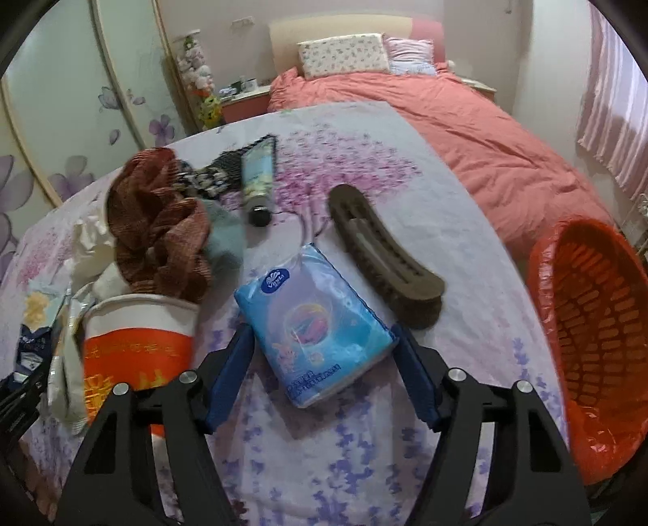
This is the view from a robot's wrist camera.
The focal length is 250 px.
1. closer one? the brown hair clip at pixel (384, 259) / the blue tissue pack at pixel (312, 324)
The blue tissue pack.
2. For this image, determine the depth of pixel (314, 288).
About 11.5 centimetres.
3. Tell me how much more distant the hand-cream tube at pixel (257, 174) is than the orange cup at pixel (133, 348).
About 10.3 centimetres.
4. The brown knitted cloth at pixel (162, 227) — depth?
About 10.4 centimetres.
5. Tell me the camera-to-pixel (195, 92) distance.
About 148.9 centimetres.
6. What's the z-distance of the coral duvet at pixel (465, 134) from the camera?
About 79.5 centimetres.
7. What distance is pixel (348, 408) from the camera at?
About 10.2 centimetres.
